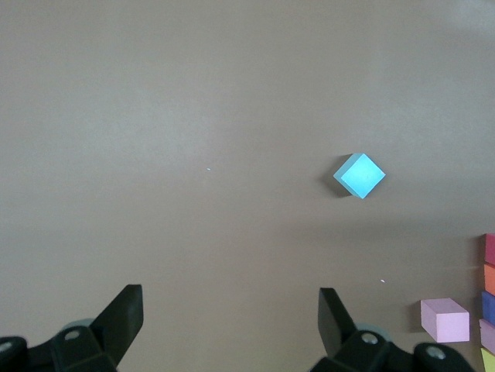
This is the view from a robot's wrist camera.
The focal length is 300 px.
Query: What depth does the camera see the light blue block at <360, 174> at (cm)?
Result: 55.1 cm
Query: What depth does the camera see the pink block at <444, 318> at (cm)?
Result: 57.9 cm
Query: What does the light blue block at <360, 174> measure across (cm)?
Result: 6.9 cm
